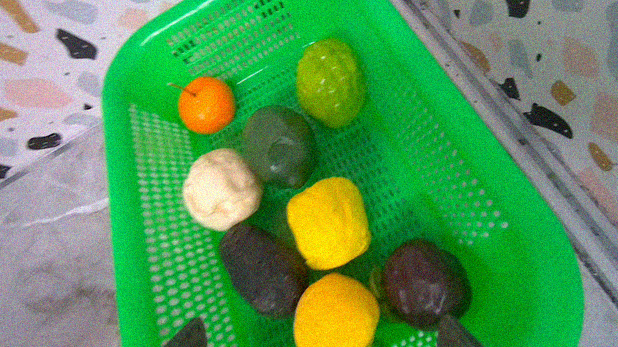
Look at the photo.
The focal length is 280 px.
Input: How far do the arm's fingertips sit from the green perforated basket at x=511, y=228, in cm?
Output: That's about 13.0 centimeters.
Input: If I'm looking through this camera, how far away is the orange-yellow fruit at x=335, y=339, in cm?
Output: Somewhere near 18.3 centimeters.
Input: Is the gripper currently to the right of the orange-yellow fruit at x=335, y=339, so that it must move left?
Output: No
